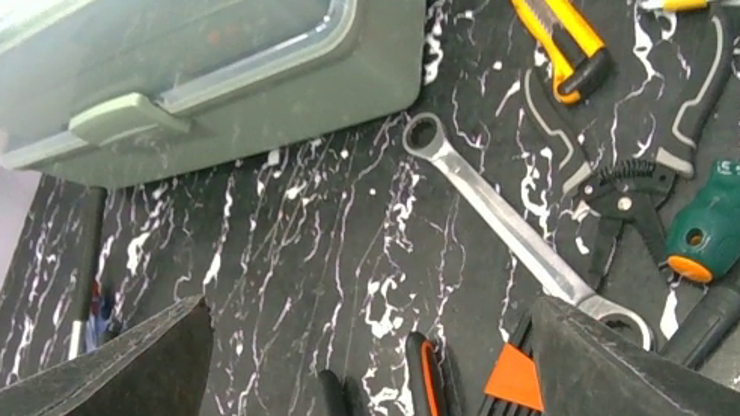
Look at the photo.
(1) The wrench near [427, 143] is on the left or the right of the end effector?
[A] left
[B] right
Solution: [B] right
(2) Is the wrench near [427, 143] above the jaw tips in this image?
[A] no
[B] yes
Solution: [B] yes
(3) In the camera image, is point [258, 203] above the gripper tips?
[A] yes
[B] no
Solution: [A] yes
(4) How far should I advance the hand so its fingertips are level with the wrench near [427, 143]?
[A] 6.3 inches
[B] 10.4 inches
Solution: [B] 10.4 inches
